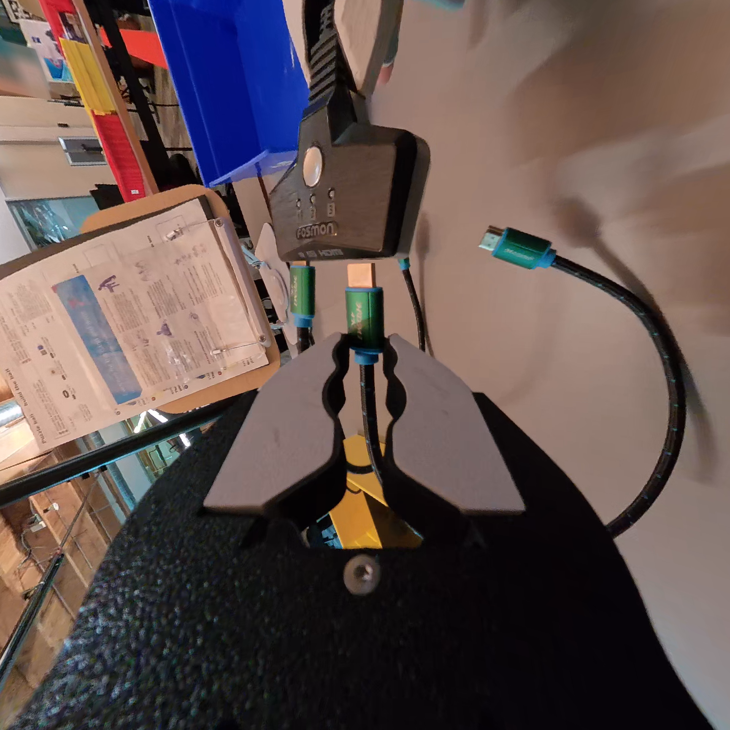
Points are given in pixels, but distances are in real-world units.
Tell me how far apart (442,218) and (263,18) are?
36.6 centimetres

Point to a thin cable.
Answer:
(417, 308)

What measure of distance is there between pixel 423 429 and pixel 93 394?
0.649m

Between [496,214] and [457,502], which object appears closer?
[457,502]

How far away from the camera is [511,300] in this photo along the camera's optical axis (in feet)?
0.797

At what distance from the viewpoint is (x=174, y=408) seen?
20.81 inches

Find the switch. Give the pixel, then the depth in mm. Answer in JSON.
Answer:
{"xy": [347, 201], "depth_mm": 118}

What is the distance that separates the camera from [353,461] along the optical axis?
0.476 m

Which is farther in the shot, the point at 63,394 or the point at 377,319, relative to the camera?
the point at 63,394

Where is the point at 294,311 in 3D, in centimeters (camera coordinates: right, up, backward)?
(-3.8, 2.9, -16.7)

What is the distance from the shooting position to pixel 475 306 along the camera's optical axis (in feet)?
0.895

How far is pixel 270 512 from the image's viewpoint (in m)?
0.062

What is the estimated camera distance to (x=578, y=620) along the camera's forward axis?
0.045 metres

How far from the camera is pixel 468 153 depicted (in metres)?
0.230

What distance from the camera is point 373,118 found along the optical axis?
292mm

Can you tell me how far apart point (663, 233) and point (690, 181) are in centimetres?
2.3

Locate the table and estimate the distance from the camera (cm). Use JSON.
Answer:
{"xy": [553, 355], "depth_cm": 23.1}

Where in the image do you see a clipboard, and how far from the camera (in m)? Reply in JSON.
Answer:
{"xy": [130, 316], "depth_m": 0.502}

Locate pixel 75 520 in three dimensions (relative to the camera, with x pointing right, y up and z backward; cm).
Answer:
(-452.9, -242.6, -478.4)

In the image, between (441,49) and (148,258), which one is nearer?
(441,49)

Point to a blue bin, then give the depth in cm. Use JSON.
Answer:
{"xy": [233, 91], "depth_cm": 45.3}
